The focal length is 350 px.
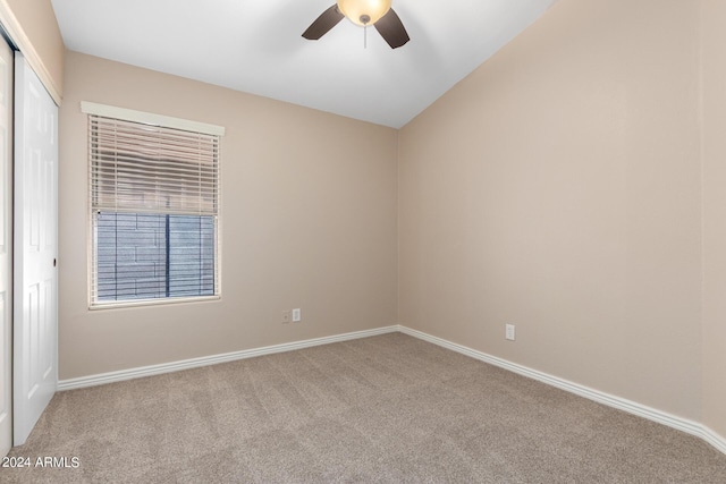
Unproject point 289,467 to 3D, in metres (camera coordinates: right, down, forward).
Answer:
(-0.36, 1.10, 1.70)

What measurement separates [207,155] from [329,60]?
136 cm

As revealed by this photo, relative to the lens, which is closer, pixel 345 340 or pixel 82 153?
pixel 82 153

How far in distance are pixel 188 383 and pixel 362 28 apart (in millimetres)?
3036

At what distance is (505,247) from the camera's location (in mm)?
3045

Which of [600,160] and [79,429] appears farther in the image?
[600,160]

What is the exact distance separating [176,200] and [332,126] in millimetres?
1740

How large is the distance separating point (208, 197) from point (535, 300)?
293 centimetres

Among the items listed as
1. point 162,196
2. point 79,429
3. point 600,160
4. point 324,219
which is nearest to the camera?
point 79,429

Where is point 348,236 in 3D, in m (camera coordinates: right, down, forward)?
(-0.16, -0.06, 3.88)

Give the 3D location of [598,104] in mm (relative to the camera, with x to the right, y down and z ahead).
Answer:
(1641, -957, 2430)

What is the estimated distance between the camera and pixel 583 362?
2.51m

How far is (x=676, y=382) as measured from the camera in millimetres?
2082

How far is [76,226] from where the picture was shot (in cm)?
258

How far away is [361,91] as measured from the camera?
135 inches

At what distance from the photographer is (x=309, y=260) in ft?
11.9

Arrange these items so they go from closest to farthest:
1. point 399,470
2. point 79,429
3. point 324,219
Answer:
point 399,470 < point 79,429 < point 324,219

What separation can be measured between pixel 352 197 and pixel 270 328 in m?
1.62

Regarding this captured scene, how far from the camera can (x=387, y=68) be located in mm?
3145

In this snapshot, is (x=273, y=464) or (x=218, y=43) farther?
(x=218, y=43)

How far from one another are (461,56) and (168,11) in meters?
2.30

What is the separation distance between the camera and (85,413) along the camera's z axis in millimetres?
2213

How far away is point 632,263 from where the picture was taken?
2.26 m
